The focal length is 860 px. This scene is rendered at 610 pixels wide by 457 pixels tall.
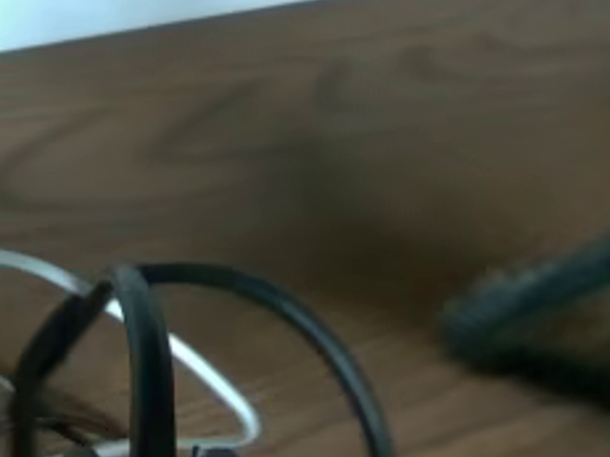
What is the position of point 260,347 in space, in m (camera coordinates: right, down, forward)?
(-0.027, 0.065, 0.477)

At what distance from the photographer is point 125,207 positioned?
0.498 meters

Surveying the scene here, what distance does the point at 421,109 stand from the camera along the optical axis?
633 millimetres

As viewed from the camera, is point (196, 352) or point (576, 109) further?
point (576, 109)

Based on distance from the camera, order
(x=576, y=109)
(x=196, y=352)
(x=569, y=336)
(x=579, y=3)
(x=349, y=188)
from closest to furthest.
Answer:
(x=569, y=336) < (x=196, y=352) < (x=349, y=188) < (x=576, y=109) < (x=579, y=3)

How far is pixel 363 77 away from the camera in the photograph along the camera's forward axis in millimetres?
632

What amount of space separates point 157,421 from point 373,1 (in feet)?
2.073

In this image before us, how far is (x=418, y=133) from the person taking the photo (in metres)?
0.617

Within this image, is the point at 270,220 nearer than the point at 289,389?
No

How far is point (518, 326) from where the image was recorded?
0.231m

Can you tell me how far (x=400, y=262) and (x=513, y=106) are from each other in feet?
0.624

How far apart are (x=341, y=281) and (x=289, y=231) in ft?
0.143

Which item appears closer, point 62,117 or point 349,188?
point 62,117

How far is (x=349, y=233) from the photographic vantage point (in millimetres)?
544

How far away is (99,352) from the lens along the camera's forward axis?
0.442m

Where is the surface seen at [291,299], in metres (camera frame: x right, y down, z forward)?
(-0.010, 0.040, 0.486)

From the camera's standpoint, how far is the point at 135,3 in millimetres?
566

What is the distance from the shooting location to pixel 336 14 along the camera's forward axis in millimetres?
664

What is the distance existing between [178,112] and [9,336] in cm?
19.6

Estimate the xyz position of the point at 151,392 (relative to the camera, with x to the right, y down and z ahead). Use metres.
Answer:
(-0.017, 0.018, 0.092)

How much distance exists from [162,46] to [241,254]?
0.565ft

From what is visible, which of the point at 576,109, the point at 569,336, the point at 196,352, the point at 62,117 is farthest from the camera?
the point at 576,109

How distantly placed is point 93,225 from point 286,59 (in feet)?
0.685
